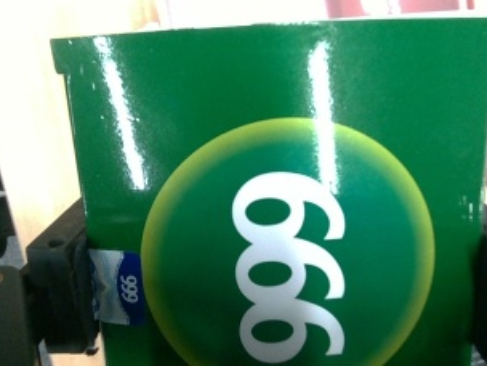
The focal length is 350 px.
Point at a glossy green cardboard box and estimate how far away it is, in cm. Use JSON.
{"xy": [281, 140], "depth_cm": 6.4}
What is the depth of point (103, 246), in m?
0.070
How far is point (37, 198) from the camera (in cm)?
28.9
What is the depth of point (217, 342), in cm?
7.1
